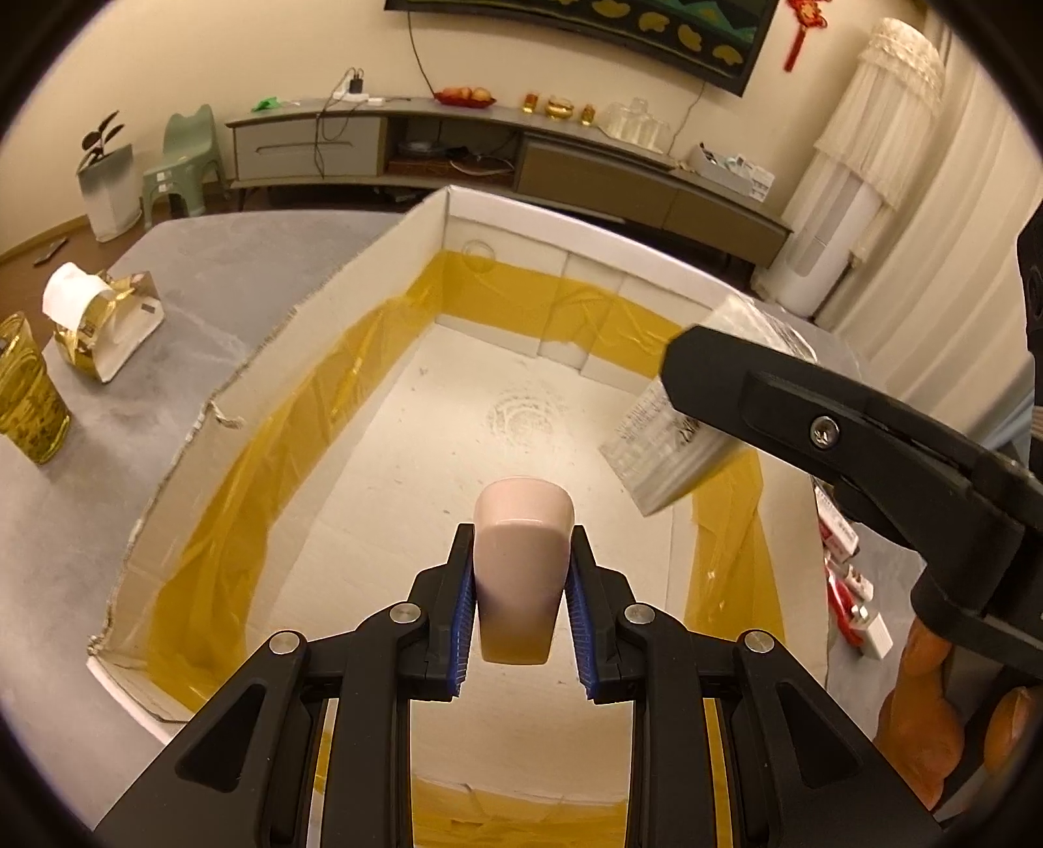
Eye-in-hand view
Toward the white cardboard box at (496, 216) in the image: is the pale pink bottle moved up or down?
Answer:
Up.
Is the pale pink bottle wider than a width of 5.5cm? (Y/N)
Answer:
N.
Moving the white cardboard box at (496, 216) toward the tissue pack: is that a move to the left or to the right in this view?
Answer:
Right.
Depth check: is the pale pink bottle closer to or farther from the camera than the white cardboard box at (496, 216) is? Answer closer or farther.
Answer:
Closer.
In the image, going from the white cardboard box at (496, 216) to the tissue pack, is the direction up or down?
Answer:
Down.
From the camera's point of view, does the tissue pack need to move closer or farther to get to the white cardboard box at (496, 216)?
Answer:
Farther.
